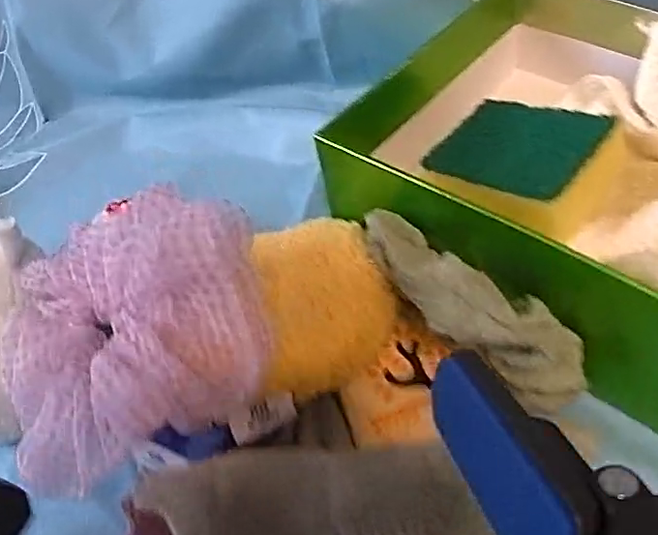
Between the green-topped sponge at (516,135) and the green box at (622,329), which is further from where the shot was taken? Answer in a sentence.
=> My answer is the green-topped sponge.
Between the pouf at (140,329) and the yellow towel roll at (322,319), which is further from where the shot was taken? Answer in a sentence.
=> My answer is the yellow towel roll.
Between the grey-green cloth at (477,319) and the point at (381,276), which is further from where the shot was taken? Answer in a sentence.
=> My answer is the point at (381,276).
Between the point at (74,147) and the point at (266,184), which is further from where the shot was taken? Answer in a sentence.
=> My answer is the point at (74,147).
